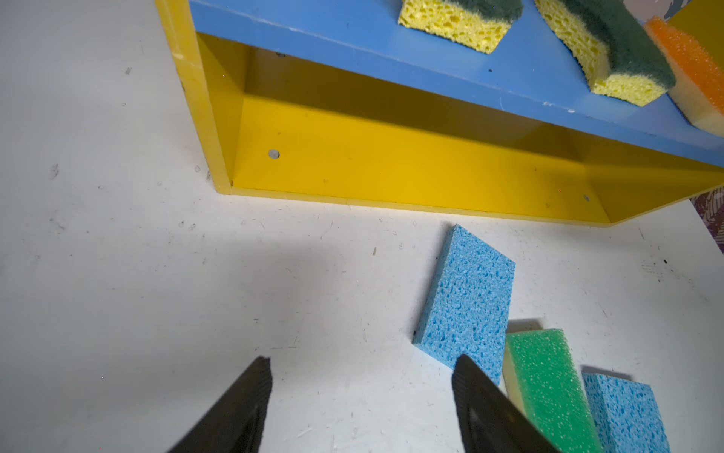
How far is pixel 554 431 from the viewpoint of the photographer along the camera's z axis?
20.9 cm

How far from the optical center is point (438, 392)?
21.1cm

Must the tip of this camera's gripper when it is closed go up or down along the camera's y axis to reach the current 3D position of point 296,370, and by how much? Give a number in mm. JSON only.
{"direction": "down", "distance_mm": 51}

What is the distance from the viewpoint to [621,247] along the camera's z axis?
366 mm

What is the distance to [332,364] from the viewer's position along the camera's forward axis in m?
0.19

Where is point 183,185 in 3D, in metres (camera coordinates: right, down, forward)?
(-0.145, -0.027, 0.210)

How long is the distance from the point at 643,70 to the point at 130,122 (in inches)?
15.39

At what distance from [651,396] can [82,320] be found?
49.5 cm

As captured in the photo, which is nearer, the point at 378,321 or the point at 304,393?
the point at 304,393

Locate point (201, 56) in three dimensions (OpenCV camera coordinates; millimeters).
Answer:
(-74, -71, 118)

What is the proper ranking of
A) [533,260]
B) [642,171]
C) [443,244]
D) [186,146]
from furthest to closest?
[642,171] → [533,260] → [443,244] → [186,146]

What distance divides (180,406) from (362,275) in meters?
0.15

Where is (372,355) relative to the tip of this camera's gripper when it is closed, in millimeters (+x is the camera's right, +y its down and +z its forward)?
(11, 50, 112)

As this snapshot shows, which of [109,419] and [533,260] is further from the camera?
[533,260]

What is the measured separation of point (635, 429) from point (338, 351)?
0.29 m

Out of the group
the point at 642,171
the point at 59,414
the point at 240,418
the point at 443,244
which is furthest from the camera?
the point at 642,171

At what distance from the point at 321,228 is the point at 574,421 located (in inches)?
10.51

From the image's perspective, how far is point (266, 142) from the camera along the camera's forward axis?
235 millimetres

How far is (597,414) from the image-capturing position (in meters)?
0.24

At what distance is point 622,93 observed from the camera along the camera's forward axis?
187 mm

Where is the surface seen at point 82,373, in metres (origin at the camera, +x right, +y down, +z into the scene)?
(-0.165, 0.085, 0.151)

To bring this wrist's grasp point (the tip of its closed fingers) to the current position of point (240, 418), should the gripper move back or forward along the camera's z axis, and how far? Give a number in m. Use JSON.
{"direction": "back", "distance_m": 0.023}

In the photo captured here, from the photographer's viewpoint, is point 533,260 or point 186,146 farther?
point 533,260

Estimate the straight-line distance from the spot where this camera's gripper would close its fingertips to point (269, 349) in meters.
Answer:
0.12

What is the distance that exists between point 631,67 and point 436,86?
14.4 centimetres

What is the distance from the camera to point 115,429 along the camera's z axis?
0.15 meters

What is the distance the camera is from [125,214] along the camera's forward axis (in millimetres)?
189
